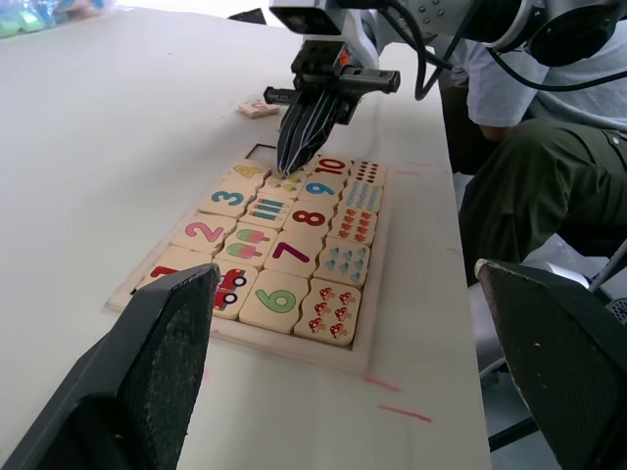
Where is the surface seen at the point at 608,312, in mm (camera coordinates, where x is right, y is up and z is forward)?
(52, -14, 67)

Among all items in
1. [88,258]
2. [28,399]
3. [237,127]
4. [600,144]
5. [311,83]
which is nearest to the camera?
[28,399]

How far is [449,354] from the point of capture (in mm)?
187

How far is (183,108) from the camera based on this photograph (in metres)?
0.387

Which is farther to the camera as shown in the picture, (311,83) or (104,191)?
(311,83)

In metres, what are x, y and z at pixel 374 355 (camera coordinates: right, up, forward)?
(0.029, -0.059, 0.183)

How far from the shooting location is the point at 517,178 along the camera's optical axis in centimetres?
77.8

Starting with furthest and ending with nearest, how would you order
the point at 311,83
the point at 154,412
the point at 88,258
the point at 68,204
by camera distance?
the point at 311,83, the point at 68,204, the point at 88,258, the point at 154,412

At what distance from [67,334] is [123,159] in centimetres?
16.6

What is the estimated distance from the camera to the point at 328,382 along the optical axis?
0.558 feet

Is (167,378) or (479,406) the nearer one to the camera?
(167,378)

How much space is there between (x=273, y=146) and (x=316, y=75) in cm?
7.1

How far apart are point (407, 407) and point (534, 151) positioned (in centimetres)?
75.0

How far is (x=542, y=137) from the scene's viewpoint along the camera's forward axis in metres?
0.766

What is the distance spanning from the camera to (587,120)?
87.1cm

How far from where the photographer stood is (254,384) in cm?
16.6

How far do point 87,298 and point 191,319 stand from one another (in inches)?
5.56

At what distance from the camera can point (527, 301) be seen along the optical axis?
0.081m

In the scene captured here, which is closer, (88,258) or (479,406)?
(479,406)

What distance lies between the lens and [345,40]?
30.6 centimetres

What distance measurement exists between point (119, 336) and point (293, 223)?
0.619 feet

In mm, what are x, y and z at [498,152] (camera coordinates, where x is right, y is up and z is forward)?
(390, 167, 818)

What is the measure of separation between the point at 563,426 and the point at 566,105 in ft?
3.344
